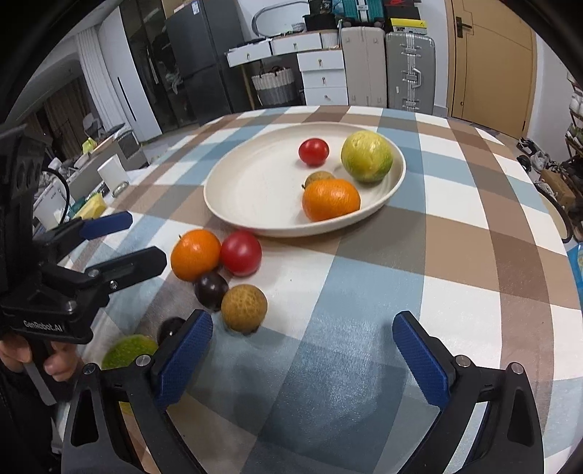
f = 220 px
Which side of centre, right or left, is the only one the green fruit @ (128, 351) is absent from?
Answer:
right
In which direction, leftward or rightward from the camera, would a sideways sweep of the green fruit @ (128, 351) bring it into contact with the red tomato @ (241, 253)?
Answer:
rightward
